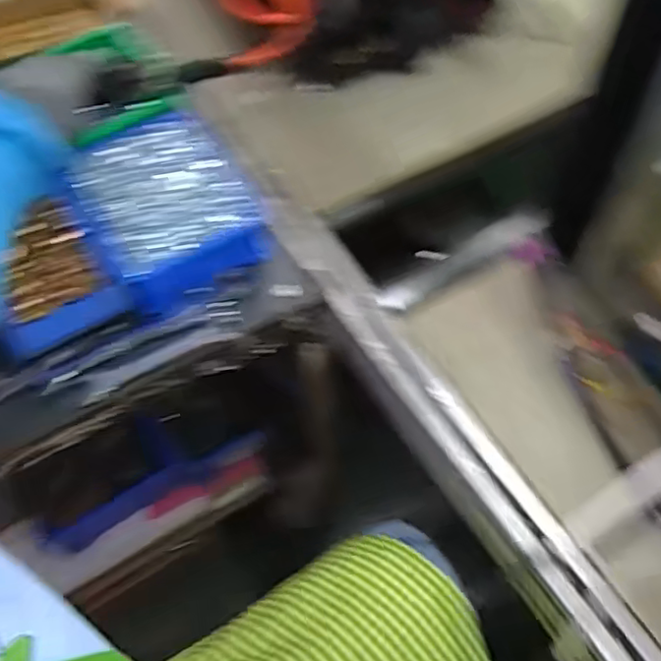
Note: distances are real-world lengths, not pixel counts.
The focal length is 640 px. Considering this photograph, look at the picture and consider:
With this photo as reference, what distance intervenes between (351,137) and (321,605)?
23.35 inches

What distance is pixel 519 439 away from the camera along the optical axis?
61.3 cm

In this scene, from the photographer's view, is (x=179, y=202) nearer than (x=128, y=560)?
Yes

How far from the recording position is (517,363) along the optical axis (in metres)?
0.63

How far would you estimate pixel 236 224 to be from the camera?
24.44 inches

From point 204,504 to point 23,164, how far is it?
564 mm

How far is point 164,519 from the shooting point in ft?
3.10

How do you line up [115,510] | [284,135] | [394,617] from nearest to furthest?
[394,617] → [284,135] → [115,510]

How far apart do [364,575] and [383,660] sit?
0.08 m

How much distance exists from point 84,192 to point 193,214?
0.383 feet

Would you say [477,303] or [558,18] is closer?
[477,303]

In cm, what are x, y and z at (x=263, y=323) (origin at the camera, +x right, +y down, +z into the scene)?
(-6.8, -0.7, 64.2)

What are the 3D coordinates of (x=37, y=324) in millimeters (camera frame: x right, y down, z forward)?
(-276, -6, 604)

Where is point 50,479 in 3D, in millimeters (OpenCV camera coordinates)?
(-348, 185, 794)

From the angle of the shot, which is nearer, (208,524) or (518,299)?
(518,299)

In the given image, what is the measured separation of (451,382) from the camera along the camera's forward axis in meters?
0.62

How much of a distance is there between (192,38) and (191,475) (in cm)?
63.1

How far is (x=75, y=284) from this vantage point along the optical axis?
606 mm

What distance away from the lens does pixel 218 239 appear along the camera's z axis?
619mm

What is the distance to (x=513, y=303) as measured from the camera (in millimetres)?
642

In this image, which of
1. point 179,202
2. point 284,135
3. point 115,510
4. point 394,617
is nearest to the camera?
point 394,617

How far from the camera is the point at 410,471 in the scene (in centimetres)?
110.6

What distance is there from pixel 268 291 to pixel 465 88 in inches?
17.55
